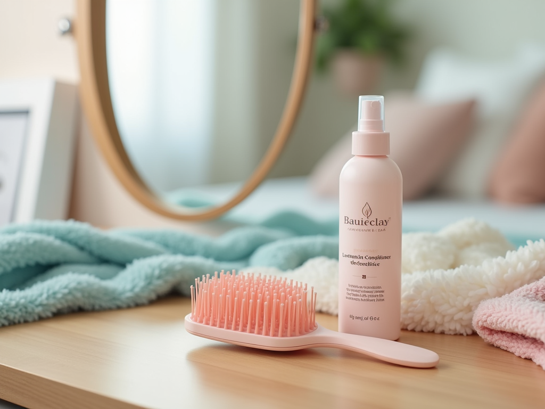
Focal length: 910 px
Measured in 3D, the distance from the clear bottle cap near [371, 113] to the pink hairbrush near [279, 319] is 17 cm.
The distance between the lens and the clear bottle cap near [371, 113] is 69 cm.
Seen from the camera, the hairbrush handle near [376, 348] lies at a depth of 66 cm.
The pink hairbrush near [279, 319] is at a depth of 68 cm.
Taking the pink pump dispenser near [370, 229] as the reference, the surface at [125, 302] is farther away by 14 cm.
